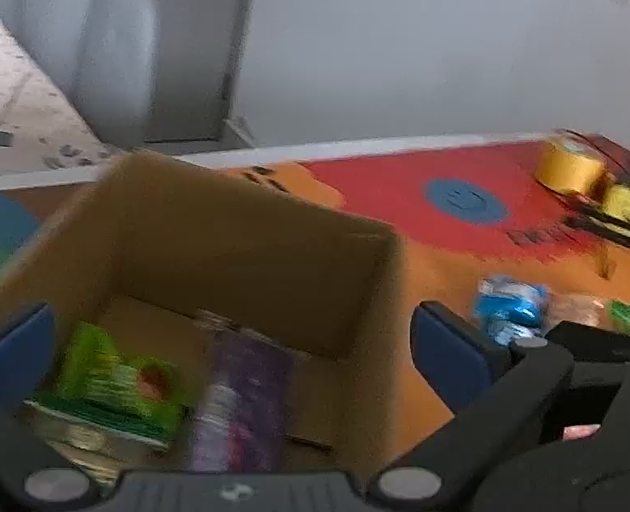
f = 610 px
Operator: The spot at column 67, row 58 vs the blurred purple-and-white wrapped snack at column 240, row 400: is the first one nearer the camera? Yes or no?
Robot: No
Operator: Report the depth value at the grey upholstered chair at column 21, row 12.
Robot: It's about 88.8 cm away.
Operator: Judging from the image, how far is the blurred purple-and-white wrapped snack at column 240, row 400 from the open brown cardboard box at column 240, row 247?
Robot: approx 9.3 cm
Operator: I want to know how far the open brown cardboard box at column 240, row 247 is from the camera.
Robot: 33.1 cm or so.
Operator: Camera-to-green crinkled snack packet at column 120, row 385 range?
Robot: 27.0 cm.
